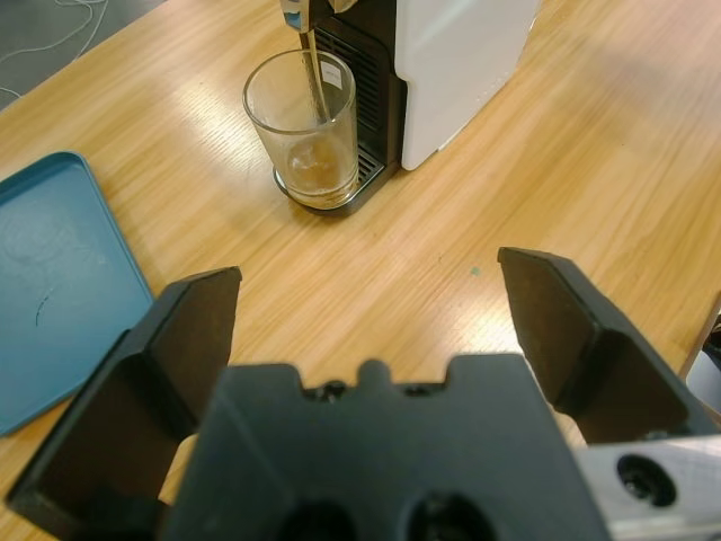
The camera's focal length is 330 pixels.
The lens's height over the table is 26.3 centimeters.
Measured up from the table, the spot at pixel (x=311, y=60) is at 9.9 centimeters.
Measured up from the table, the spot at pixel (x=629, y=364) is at 19.1 centimeters.
